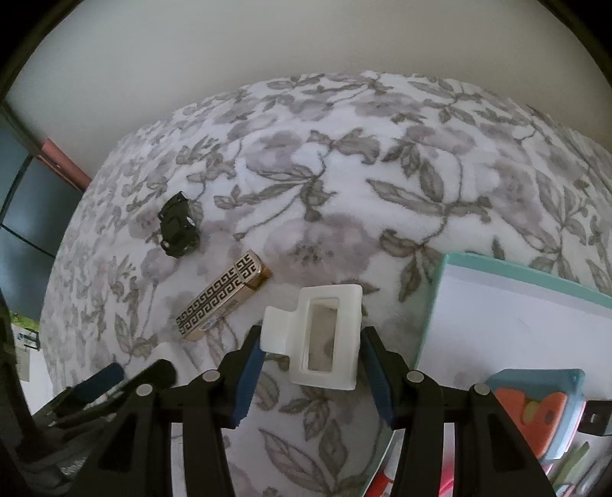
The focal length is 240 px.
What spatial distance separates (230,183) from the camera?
206 millimetres

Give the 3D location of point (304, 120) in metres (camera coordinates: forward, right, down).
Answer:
(0.215, -0.006, -0.160)

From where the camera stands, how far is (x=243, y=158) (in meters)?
0.20

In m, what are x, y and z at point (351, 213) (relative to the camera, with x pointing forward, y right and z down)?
(0.159, 0.029, -0.039)

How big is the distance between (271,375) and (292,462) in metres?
0.06

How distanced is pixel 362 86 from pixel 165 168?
0.29 metres

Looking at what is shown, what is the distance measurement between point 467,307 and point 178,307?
0.694 ft

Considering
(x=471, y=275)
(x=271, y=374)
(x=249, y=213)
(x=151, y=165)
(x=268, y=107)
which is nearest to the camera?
(x=471, y=275)

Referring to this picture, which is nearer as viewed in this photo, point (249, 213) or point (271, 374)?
point (271, 374)

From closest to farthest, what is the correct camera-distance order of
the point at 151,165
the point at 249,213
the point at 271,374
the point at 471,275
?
the point at 471,275, the point at 271,374, the point at 249,213, the point at 151,165

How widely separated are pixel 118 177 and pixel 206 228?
37.5 cm

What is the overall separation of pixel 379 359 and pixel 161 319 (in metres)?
0.18

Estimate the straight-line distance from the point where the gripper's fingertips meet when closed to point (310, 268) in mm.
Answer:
45

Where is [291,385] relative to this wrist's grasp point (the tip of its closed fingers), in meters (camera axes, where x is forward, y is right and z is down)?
(0.002, -0.013, 0.034)

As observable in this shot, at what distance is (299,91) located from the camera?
0.807 feet

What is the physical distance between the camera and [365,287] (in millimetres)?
141

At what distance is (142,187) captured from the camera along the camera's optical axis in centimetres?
27.6

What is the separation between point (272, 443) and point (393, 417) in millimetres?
101

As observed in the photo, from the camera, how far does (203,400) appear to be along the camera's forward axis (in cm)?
6.1

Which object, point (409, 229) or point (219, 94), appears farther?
point (219, 94)

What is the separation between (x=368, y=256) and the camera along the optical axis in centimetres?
14.6

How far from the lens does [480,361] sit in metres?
0.10

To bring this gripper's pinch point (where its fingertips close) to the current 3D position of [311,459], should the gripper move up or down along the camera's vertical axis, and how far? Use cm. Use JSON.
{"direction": "down", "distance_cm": 8.0}

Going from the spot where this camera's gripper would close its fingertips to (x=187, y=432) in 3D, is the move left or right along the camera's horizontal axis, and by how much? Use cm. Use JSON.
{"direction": "left", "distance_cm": 3.5}

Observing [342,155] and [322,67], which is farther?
[322,67]

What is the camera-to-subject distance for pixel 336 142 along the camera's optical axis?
0.18 meters

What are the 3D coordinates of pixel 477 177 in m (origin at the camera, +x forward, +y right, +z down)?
(0.137, 0.127, -0.071)
